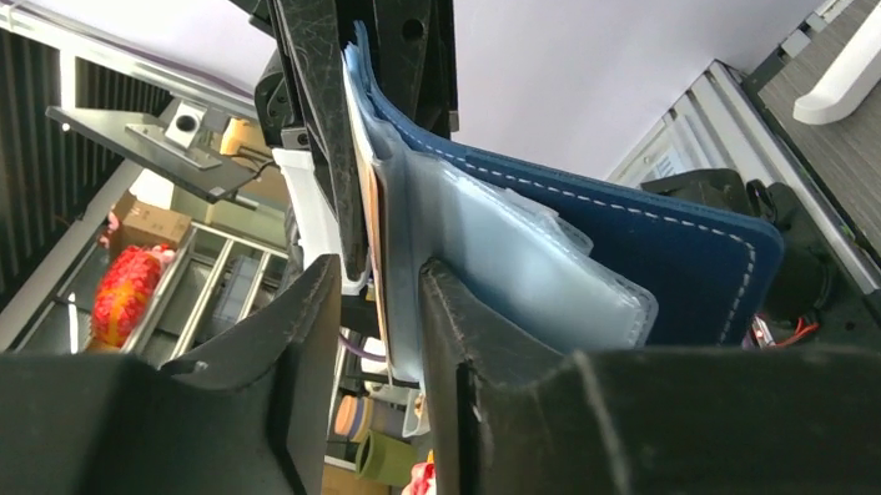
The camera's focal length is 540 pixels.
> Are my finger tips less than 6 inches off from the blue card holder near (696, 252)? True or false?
True.
